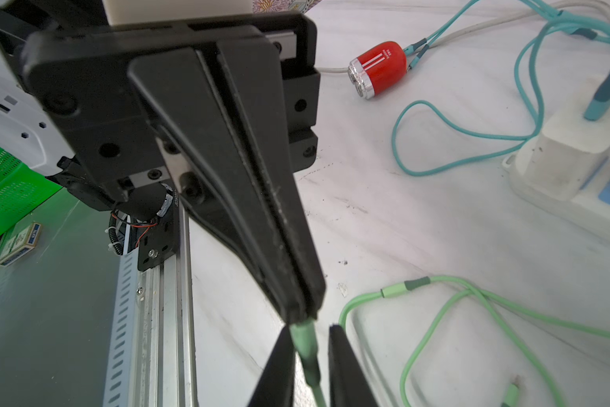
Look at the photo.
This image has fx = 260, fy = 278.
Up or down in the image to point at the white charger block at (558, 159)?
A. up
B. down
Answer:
A
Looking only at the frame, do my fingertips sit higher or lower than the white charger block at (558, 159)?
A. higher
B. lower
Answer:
B
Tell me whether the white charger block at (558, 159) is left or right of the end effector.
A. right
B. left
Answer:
A
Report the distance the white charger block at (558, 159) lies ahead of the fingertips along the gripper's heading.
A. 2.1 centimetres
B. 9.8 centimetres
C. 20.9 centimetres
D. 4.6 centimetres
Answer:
B
